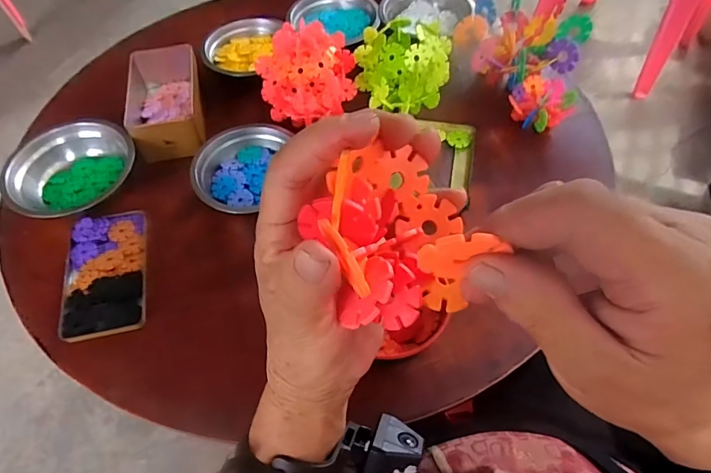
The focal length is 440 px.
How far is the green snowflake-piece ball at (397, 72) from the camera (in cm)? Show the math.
Edges: (353, 53), (451, 53)
Actual size ≈ 12.8 cm
Size in the image = 451 - 353 = 98 px
Distance from the camera = focal length × actual size / size in the image = 440 × 12.8 / 98 = 57.5 cm
